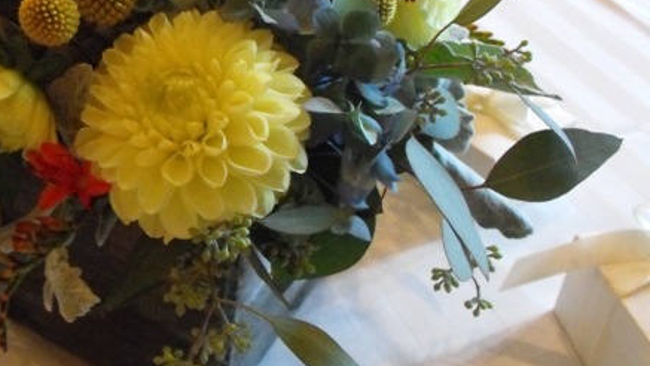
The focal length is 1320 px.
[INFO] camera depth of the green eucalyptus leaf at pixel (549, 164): 0.651 meters
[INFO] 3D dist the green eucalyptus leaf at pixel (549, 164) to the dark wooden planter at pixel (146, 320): 0.219 meters
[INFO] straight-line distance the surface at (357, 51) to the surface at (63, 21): 0.134 meters
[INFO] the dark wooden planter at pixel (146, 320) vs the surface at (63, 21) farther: the dark wooden planter at pixel (146, 320)
